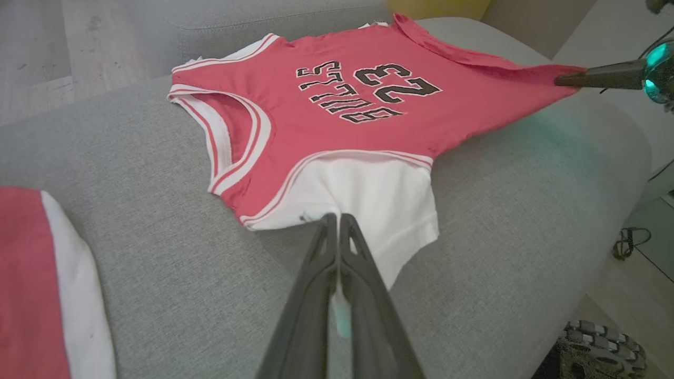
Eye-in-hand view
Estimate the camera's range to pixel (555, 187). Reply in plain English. It's roughly 29.4 centimetres from the lens.
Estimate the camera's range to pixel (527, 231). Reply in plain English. It's roughly 25.4 centimetres from the lens.
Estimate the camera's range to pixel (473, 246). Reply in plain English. It's roughly 23.1 centimetres from the lens.
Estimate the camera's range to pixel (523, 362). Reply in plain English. It's roughly 19.9 centimetres from the lens.
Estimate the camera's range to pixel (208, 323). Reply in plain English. It's roughly 16.8 centimetres from the lens.
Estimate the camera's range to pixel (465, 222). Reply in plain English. It's roughly 24.1 centimetres from the lens.
